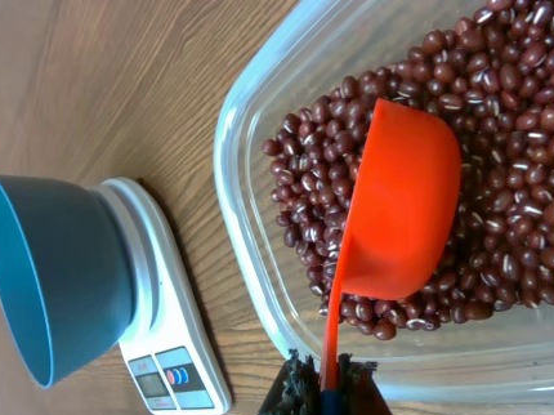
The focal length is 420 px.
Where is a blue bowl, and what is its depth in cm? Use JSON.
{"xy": [62, 277], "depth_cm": 26.9}
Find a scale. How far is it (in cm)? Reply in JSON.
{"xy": [170, 361], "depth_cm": 35.1}
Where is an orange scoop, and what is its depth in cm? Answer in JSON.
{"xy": [406, 193], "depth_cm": 11.0}
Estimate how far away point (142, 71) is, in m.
0.338
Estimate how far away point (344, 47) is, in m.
0.131
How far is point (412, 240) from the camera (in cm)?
11.3
